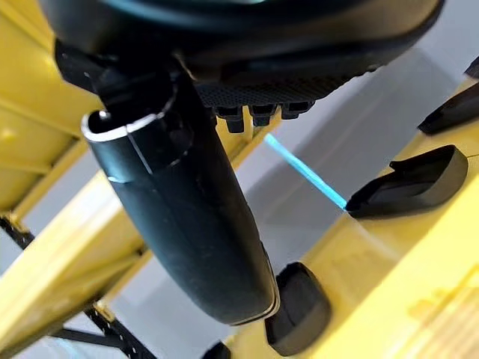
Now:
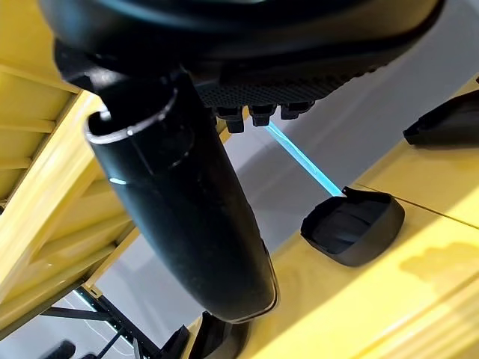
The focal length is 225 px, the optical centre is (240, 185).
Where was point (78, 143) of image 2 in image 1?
hidden
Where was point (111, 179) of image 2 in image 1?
on the gripper
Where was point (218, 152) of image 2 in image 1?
on the gripper
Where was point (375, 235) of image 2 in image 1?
[450, 176]
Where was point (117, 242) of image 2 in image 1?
[142, 251]
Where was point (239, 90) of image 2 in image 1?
on the gripper
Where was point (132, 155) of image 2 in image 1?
on the gripper
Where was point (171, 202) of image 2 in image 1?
on the gripper
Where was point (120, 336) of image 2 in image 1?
out of view
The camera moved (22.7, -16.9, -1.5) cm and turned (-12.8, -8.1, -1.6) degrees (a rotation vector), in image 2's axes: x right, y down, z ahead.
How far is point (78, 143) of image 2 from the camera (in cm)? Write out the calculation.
In image 1: hidden, so can't triangulate
Estimated depth ≈ 26.4 cm
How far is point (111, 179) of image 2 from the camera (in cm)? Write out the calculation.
In image 1: it moves with the camera, so can't triangulate
Estimated depth ≈ 6.3 cm
